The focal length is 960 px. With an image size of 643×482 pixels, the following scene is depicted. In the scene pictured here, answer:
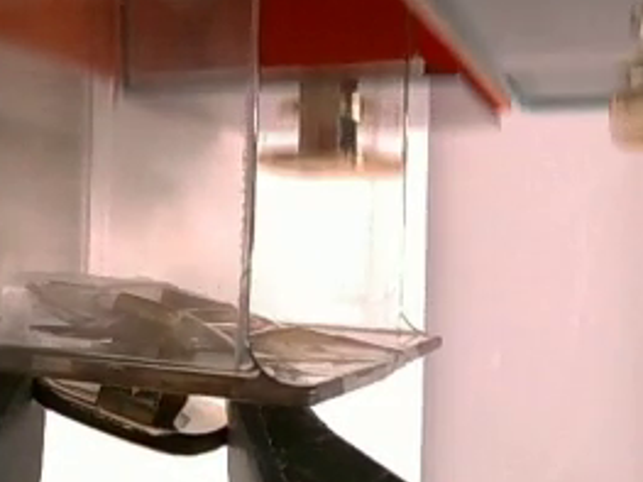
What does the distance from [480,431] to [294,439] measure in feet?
1.598

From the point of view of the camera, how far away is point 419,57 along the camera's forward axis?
18.1cm

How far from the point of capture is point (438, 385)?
579 millimetres

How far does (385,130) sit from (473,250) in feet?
1.228

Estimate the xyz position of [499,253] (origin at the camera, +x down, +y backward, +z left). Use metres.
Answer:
(0.007, -0.580, -0.101)

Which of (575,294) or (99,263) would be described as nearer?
(99,263)

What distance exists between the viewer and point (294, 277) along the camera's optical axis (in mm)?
335

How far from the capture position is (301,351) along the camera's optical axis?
13.8 cm

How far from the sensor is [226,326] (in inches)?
5.35

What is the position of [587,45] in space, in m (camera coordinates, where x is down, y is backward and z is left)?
(-0.030, -0.155, -0.040)

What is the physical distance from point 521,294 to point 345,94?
39.2cm

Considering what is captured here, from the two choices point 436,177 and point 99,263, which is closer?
point 99,263

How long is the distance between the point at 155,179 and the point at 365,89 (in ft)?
0.191

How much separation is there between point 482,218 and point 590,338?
9.0 centimetres

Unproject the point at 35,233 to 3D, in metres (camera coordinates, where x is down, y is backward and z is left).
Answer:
(-0.001, -0.177, 0.055)

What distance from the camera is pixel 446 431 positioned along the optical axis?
57.6 centimetres

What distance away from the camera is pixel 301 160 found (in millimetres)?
213

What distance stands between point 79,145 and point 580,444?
43.7cm

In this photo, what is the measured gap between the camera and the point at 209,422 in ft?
0.428

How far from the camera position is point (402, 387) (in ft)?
1.683
